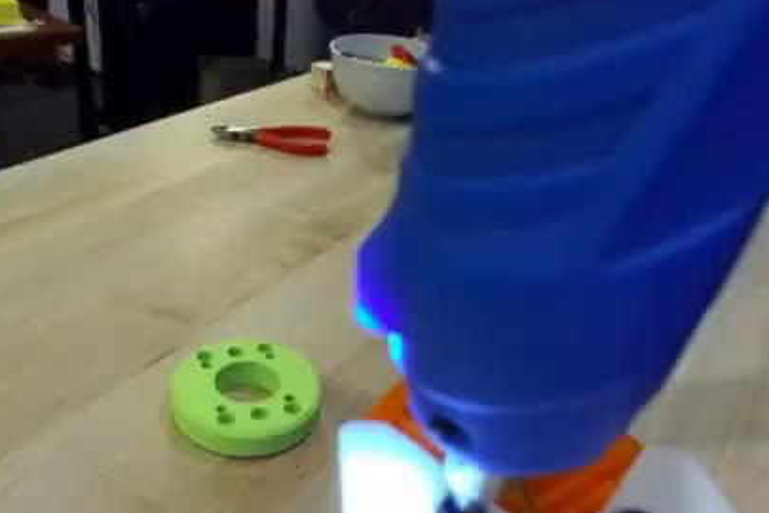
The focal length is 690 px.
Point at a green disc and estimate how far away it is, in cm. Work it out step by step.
Pixel: (245, 382)
Endpoints: (171, 399), (319, 399)
Span in the image = 319 - 171 = 148 px
True span ≈ 8.5 cm
Depth = focal length × true span / span in the image = 690 × 8.5 / 148 = 39.6 cm
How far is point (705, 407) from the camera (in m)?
0.456
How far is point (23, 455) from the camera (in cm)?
37.5
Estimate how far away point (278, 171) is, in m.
0.713
